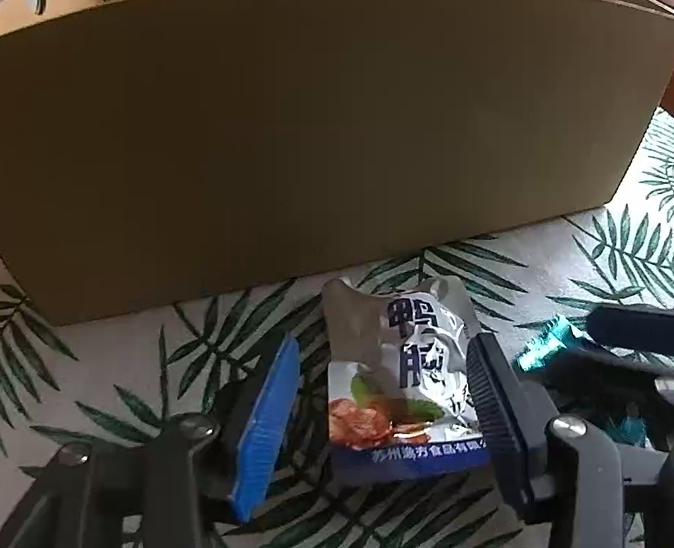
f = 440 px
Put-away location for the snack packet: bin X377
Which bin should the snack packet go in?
Bin X377
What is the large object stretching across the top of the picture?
It is a plain brown box.
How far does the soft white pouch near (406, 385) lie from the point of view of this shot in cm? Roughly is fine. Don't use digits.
Fourteen centimetres.
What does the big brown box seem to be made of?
Cardboard
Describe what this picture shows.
A robot gripper reaches around a sealed food packet with Chinese writing, lying on a leaf-patterned cloth in front of a brown box, with a shiny teal object off to the right.
